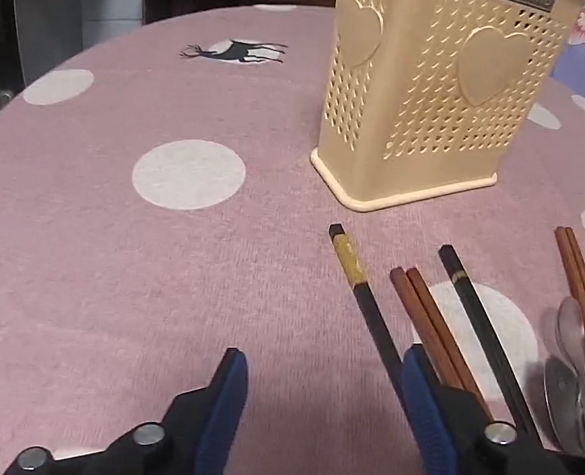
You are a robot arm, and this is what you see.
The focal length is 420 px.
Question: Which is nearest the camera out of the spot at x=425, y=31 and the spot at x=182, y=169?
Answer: The spot at x=425, y=31.

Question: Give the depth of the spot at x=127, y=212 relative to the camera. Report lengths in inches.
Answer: 8.6 inches.

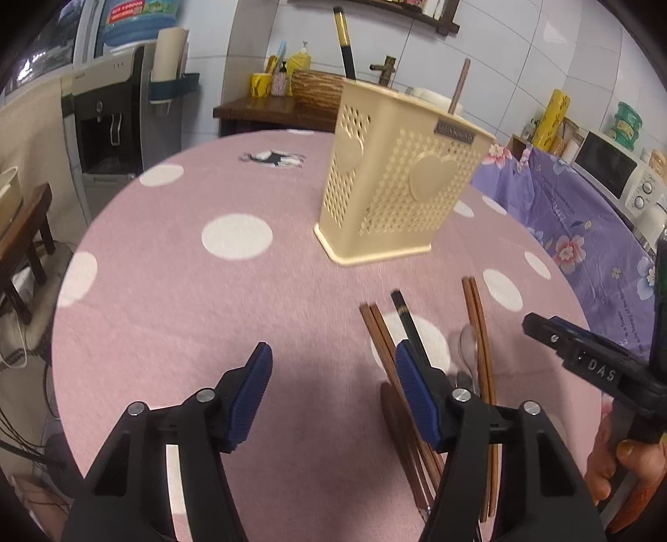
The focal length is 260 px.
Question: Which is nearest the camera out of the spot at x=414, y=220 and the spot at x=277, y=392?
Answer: The spot at x=277, y=392.

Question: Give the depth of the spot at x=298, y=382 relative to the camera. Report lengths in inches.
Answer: 6.1 inches.

